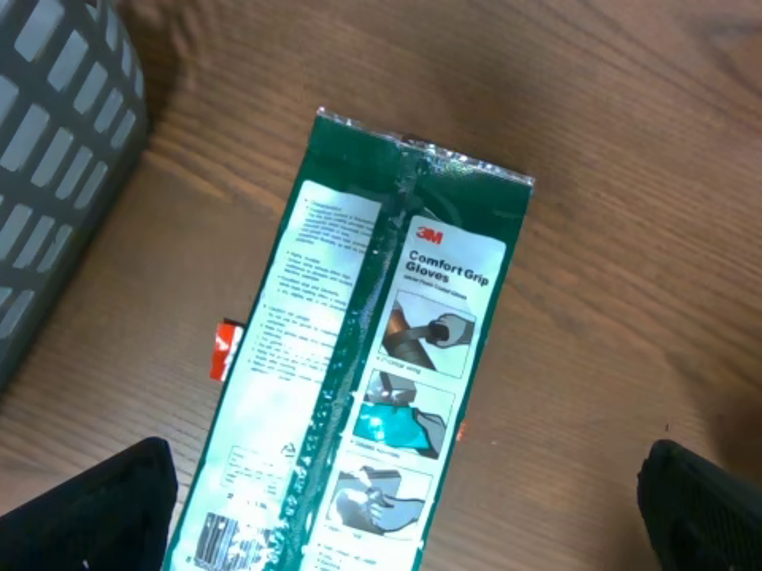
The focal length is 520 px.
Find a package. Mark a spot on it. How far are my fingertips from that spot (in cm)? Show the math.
Where the fingertips would meet: pixel (399, 469), depth ~ 9.5 cm
Package: pixel (321, 475), depth ~ 28.5 cm
Forward = object depth - fingertip depth = 28.5 - 9.5 = 19.0 cm
Right of the fingertips ~ -4.5 cm
Down from the fingertips ~ 7.1 cm
Total distance = sqrt(forward**2 + right**2 + down**2) = sqrt(19.0**2 + (-4.5)**2 + 7.1**2) = 20.8 cm
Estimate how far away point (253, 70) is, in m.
0.333
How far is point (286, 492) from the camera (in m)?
0.284
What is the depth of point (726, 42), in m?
0.379
